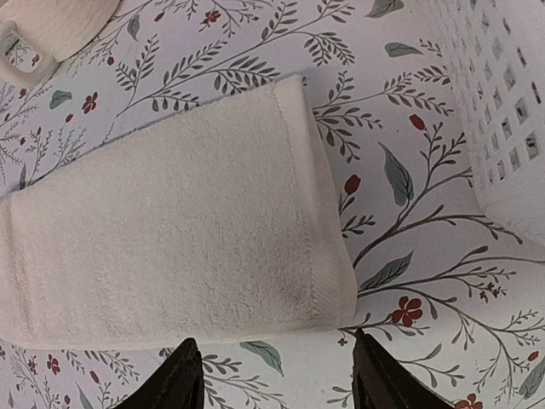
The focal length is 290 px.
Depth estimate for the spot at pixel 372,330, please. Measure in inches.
4.9 inches.
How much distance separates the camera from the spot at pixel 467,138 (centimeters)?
12.6 centimeters.
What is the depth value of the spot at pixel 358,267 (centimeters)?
13.1 centimeters.
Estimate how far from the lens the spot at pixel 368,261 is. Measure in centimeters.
13.1 centimeters.
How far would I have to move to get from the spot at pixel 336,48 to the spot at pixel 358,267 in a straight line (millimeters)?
122 millimeters.
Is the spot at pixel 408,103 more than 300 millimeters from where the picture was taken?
No.
